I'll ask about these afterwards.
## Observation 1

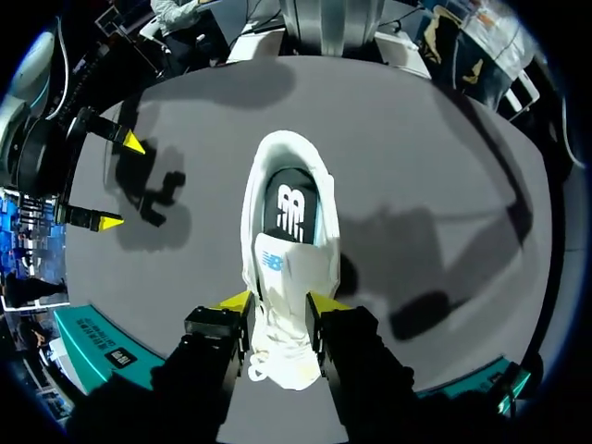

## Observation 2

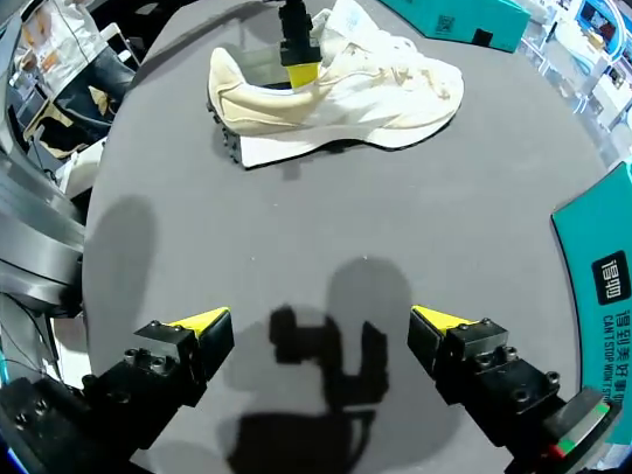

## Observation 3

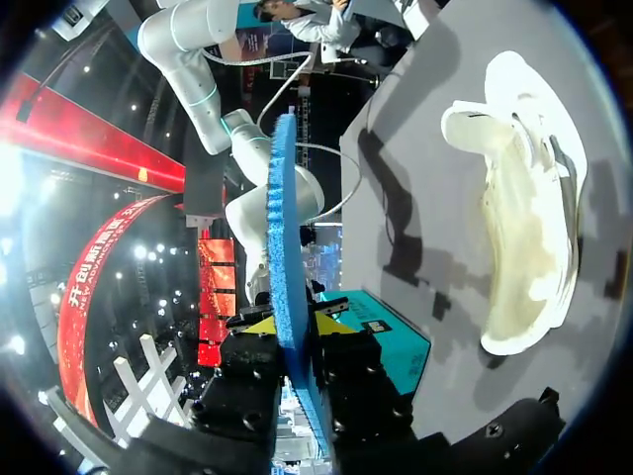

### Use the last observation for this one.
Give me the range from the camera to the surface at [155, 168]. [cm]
330.9

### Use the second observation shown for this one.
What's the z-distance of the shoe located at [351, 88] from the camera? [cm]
17.9

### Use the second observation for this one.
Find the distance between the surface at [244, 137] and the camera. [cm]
21.9

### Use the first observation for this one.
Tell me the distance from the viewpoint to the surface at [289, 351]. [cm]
16.2

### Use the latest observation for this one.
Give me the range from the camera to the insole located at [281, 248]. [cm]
8.0

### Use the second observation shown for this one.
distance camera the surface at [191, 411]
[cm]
17.0

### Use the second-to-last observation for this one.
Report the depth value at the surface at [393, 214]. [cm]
22.4

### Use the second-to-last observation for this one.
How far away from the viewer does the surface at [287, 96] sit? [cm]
17.4

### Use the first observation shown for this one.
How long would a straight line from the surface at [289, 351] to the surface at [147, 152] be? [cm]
41.2

